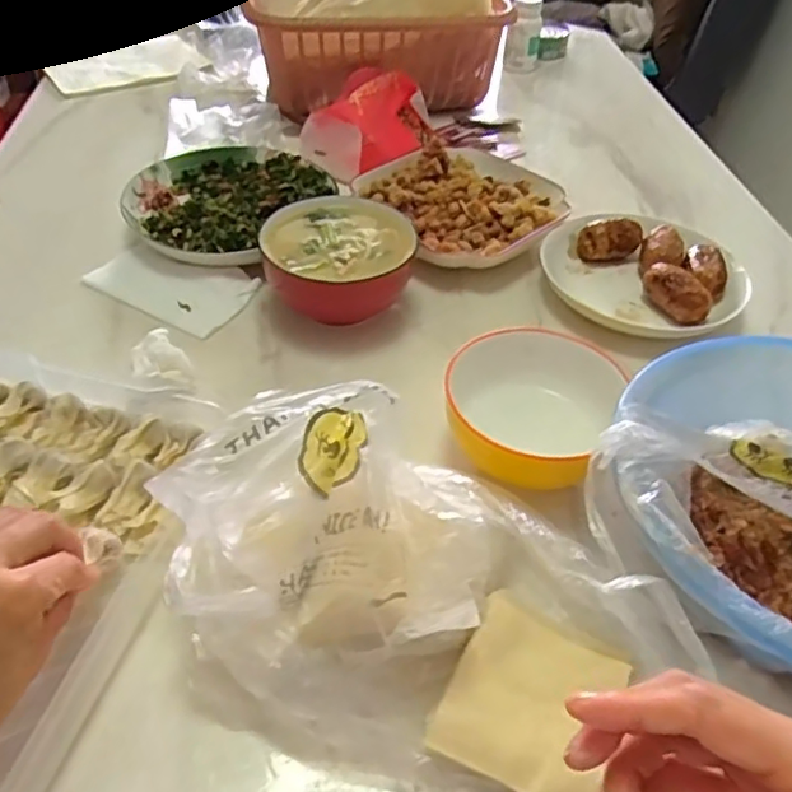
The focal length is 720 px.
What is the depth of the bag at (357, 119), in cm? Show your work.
Edges: (300, 153), (421, 93)
True size: about 15.1 cm
Size in the image = sqrt((421 - 300)^2 + (153 - 93)^2) = 135 px
Distance from the camera = focal length * true size / size in the image = 720 * 15.1 / 135 = 80.5 cm
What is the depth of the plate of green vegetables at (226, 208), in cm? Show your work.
Edges: (122, 193), (338, 193)
True size: about 21.2 cm
Size in the image = 338 - 122 = 216 px
Distance from the camera = focal length * true size / size in the image = 720 * 21.2 / 216 = 70.7 cm
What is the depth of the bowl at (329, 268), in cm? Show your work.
Edges: (259, 249), (417, 249)
True size: about 13.6 cm
Size in the image = 417 - 259 = 158 px
Distance from the camera = focal length * true size / size in the image = 720 * 13.6 / 158 = 62.0 cm
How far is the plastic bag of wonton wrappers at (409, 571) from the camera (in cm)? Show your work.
Edges: (301, 393), (712, 675)
True size: about 25.4 cm
Size in the image = sqrt((712 - 301)^2 + (675 - 393)^2) = 498 px
Distance from the camera = focal length * true size / size in the image = 720 * 25.4 / 498 = 36.7 cm
